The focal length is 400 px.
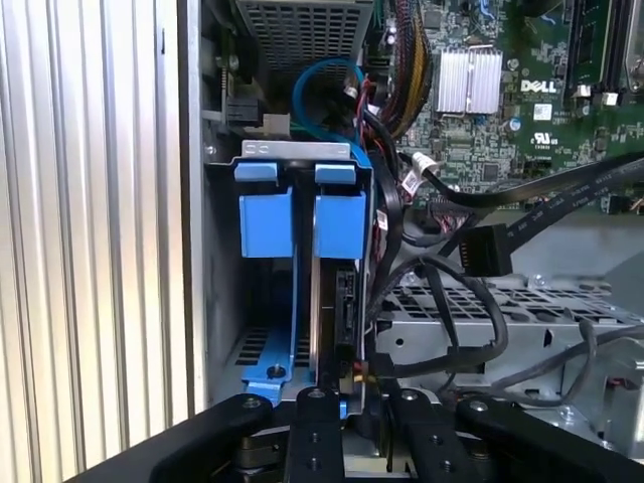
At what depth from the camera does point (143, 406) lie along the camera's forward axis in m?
0.338

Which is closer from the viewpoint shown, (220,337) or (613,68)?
(220,337)

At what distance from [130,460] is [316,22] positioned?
16.4 cm

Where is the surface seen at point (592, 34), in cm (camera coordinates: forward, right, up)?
(26.5, 18.1, 14.2)

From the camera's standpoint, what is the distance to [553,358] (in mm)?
223

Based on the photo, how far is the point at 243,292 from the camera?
0.252 meters

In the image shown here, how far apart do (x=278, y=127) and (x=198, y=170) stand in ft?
0.235

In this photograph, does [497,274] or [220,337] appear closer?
[497,274]

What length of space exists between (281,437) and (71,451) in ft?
1.111

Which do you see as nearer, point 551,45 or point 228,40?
point 228,40

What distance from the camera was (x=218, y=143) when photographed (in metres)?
0.170

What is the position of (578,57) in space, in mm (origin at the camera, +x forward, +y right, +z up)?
(276, 179, 132)

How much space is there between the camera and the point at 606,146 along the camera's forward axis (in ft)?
0.965

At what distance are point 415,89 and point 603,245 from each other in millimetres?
221

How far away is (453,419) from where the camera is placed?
4.22 inches

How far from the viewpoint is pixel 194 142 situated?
0.148 metres

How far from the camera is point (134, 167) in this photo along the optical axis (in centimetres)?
31.1
